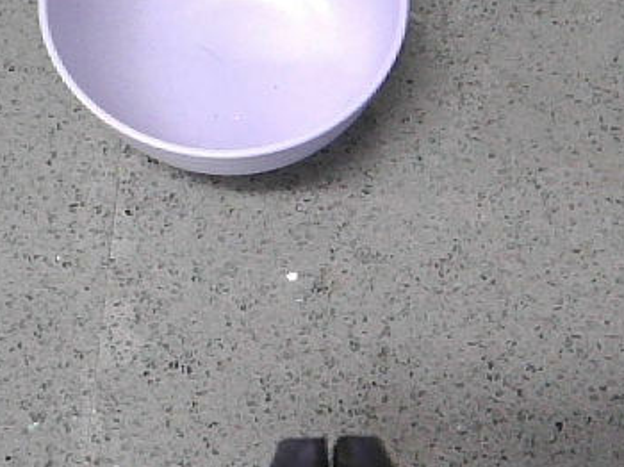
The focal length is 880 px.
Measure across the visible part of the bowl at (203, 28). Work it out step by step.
Actual size ≈ 13.0 cm
Edges: (41, 28), (405, 28)
Apparent size = 405 - 41 = 364 px
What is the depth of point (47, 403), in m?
0.330
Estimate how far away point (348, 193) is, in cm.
36.1
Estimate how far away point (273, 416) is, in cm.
33.1
